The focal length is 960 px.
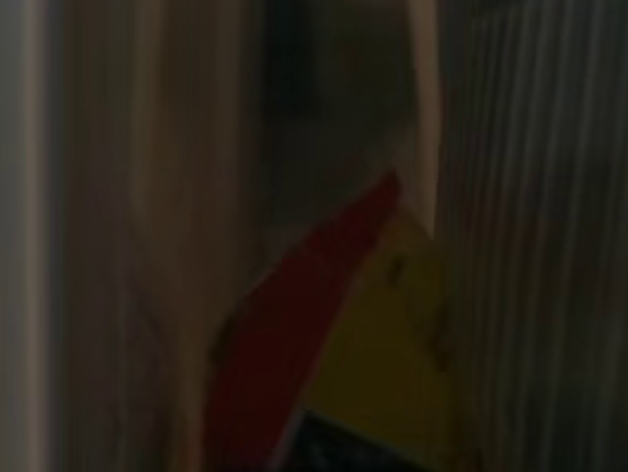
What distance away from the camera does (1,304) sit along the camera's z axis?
0.073m

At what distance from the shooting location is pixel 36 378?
2.91 inches

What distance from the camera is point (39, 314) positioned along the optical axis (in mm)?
73

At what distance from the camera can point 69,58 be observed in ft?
0.236

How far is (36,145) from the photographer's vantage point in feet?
0.234

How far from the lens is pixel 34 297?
0.073 m
